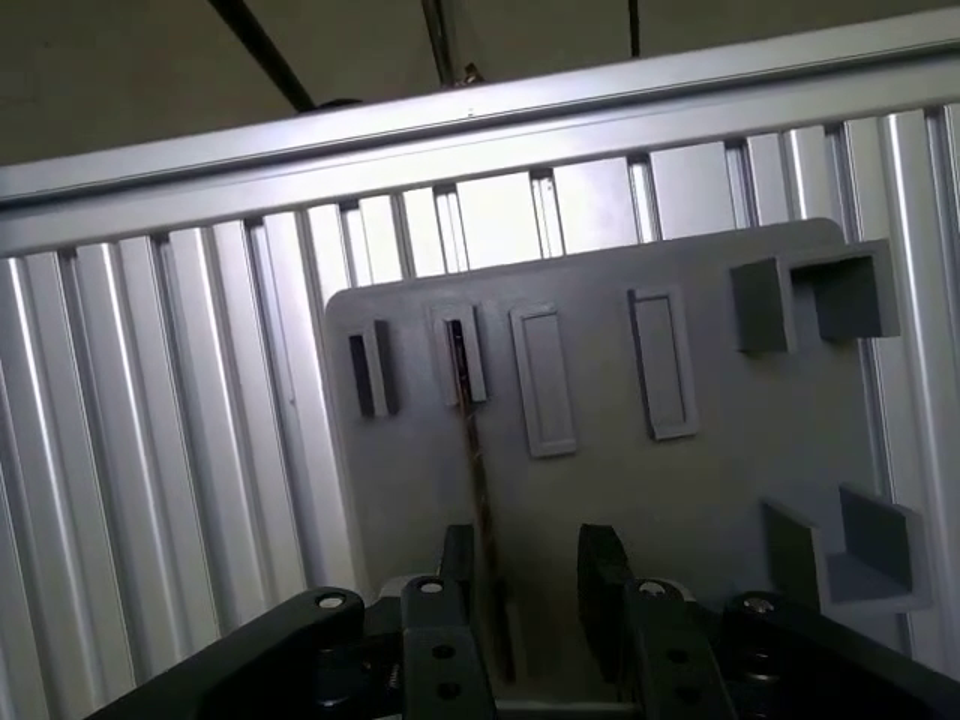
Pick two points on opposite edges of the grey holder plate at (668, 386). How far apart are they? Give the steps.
Actual size ≈ 20.7 cm
Edges: (355, 511), (868, 432)
Apparent size = √((868 − 355)² + (511 − 432)²) = 519 px
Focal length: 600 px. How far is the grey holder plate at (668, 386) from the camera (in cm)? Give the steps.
Depth = focal length × actual size / apparent size = 600 × 20.7 / 519 = 23.9 cm
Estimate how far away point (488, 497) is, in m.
0.237
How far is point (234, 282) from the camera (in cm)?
24.3
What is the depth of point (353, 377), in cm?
22.0
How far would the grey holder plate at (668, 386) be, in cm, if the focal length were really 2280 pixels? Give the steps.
Depth = focal length × actual size / apparent size = 2280 × 20.7 / 519 = 90.9 cm
